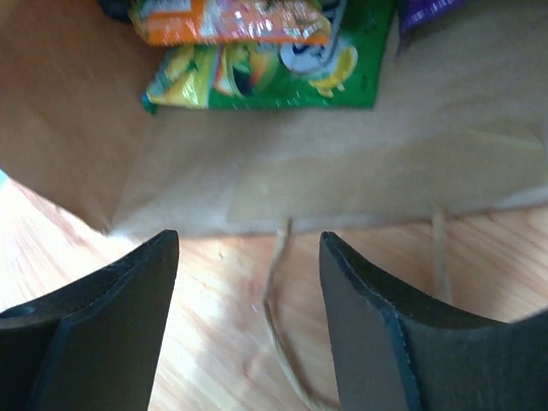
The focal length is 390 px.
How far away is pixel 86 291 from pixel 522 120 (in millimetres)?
180

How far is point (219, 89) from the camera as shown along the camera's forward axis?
10.11 inches

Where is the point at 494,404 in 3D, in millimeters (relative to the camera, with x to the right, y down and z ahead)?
(25, 22, 46)

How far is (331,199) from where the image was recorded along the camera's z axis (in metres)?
0.199

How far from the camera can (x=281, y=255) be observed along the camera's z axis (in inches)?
7.86

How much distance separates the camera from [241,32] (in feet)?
0.716

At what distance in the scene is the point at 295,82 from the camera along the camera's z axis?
0.234 metres

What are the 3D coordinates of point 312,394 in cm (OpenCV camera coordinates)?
(1.6, 7.7, 16.3)

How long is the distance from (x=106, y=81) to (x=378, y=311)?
0.813 ft

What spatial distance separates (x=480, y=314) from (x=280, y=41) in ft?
0.548

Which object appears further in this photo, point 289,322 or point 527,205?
point 289,322

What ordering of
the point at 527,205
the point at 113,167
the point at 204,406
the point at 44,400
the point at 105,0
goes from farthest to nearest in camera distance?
the point at 113,167
the point at 105,0
the point at 204,406
the point at 527,205
the point at 44,400

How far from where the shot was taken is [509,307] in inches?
5.75

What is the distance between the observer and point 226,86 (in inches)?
9.99

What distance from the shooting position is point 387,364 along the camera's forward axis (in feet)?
0.235

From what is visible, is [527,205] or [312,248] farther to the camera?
[312,248]

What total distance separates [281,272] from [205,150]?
10.6 cm

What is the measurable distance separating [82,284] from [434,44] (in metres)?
0.211

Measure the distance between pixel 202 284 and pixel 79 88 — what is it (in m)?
0.145

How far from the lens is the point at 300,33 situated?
21.4 centimetres

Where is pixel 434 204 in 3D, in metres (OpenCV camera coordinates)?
(0.069, -0.001, 0.171)

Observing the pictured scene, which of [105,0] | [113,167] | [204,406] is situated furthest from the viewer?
[113,167]

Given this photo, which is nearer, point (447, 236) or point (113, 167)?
point (447, 236)
